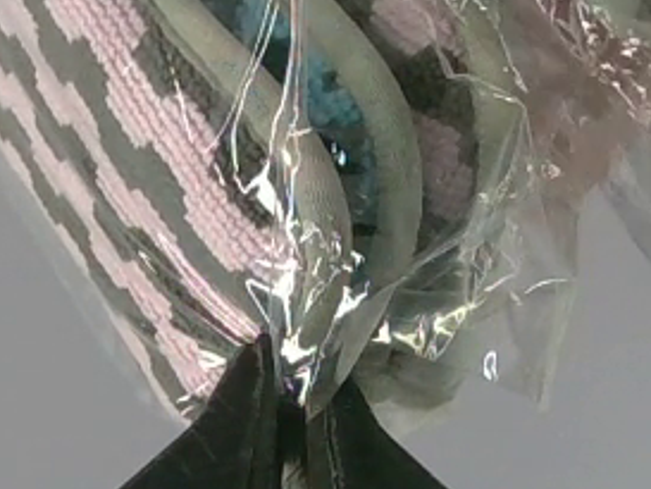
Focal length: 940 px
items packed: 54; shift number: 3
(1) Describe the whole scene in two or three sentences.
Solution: Two dark gripper fingers reach up from the bottom edge and meet at a shiny, clear plastic wrapping. Inside the plastic is folded, patterned fabric in pink, dark grey-green and teal, with pale green edging. The background is plain grey, with a blurry brownish-pink area at the upper right.
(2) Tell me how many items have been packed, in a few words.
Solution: 54 items
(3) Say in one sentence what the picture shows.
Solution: A gripper's dark fingers are closed on clear plastic wrapped around folded pink, green and teal textile.
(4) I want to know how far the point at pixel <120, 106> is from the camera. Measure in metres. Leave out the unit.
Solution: 0.146
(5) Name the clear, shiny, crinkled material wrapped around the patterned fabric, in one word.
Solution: Plastic
